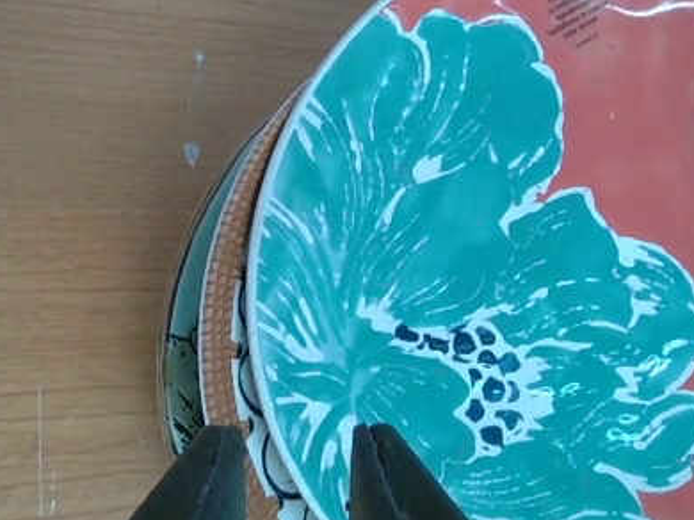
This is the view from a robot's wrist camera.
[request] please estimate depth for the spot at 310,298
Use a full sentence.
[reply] The camera sees the spot at 310,298 at a depth of 0.197 m.
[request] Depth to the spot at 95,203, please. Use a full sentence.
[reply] The camera's distance to the spot at 95,203 comes out to 0.218 m.
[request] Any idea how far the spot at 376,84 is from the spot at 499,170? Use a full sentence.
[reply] The actual distance between the spot at 376,84 and the spot at 499,170 is close to 0.050 m.
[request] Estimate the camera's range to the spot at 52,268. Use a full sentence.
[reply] The camera sees the spot at 52,268 at a depth of 0.212 m.
